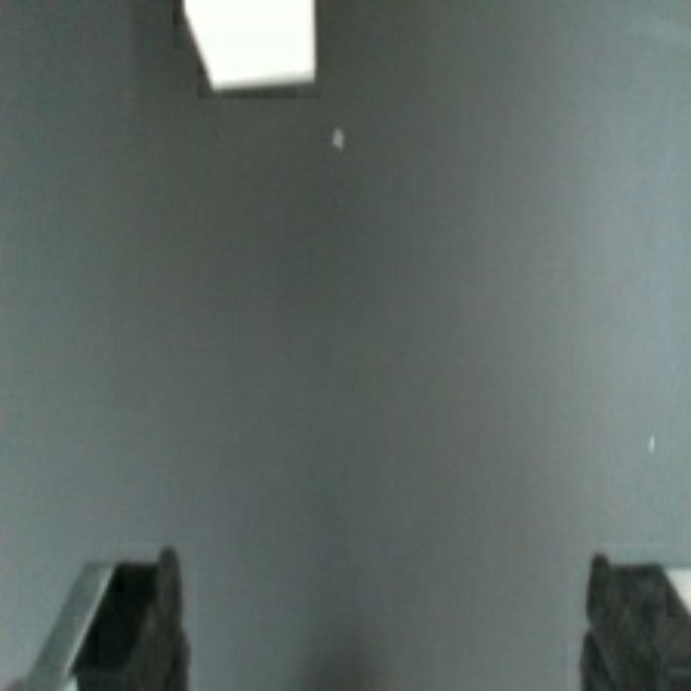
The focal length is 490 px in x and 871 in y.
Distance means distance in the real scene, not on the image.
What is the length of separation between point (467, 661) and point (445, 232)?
2.88 inches

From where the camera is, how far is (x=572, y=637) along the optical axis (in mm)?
148

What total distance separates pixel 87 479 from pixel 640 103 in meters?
0.181

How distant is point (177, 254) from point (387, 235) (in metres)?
0.063

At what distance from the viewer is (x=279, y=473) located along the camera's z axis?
0.145 meters

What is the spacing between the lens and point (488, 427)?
0.149 m

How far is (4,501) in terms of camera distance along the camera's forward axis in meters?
0.141

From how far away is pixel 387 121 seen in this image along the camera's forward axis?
0.151 m

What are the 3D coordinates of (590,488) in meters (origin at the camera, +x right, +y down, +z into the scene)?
(0.074, 0.026, 0.150)

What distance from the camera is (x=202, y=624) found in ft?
0.465

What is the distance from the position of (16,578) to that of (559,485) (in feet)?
0.527

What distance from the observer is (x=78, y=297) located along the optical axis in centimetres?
14.4

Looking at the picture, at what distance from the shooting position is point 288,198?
0.149 m

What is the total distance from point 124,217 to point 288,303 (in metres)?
0.051

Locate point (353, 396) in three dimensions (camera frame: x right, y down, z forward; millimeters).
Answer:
(1, 10, 148)

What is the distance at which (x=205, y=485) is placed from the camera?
0.144 m

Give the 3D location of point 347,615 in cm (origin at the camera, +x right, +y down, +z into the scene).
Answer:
(-0.1, 4.6, 14.5)

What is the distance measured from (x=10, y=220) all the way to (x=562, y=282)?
16.7 centimetres
